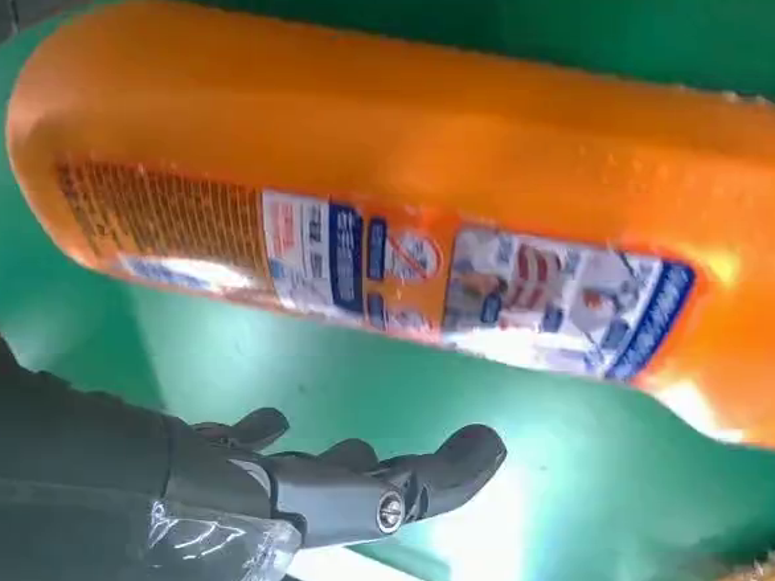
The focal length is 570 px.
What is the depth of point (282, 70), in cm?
13.8
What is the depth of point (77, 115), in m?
0.148
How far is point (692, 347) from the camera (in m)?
0.131
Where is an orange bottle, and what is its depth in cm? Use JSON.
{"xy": [540, 217], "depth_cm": 12.5}
